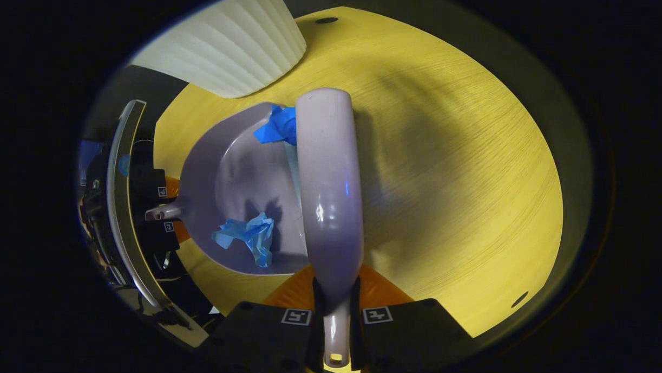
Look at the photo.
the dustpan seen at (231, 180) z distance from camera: 23.0 cm.
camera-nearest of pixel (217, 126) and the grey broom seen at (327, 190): The grey broom seen at (327, 190).
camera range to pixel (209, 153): 21.7 cm.
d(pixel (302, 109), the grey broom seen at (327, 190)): 6.1 cm.
